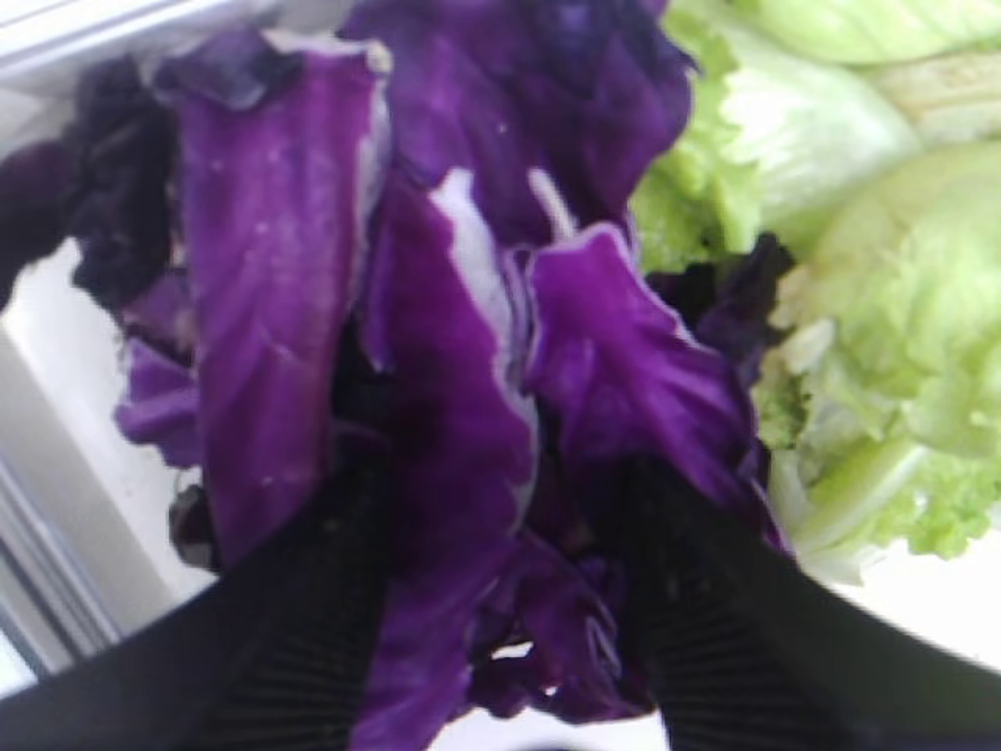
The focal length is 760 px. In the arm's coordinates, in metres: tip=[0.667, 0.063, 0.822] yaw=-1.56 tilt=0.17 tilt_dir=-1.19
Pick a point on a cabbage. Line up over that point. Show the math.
Cabbage: at (455, 471)
Where the gripper would land: (508, 516)
Gap right in the image: about -0.009 m
Gap up in the image: about 0.011 m
Image right, in the arm's axes = (cos(yaw), sin(yaw)) = (cos(-1.56), sin(-1.56)) = (0.011, -1.000)
Image up, in the arm's axes = (-sin(yaw), cos(yaw)) = (1.000, 0.011)
Move = gap right * image right + gap up * image up = -0.009 * (0.011, -1.000) + 0.011 * (1.000, 0.011) = (0.011, 0.009) m
New position = tip + move = (0.667, 0.063) + (0.011, 0.009) = (0.678, 0.072) m
Length of the move = sqrt(0.011^2 + 0.009^2) = 0.014 m
Lined up before moving (within 0.02 m)? 0.014 < 0.02, so yes
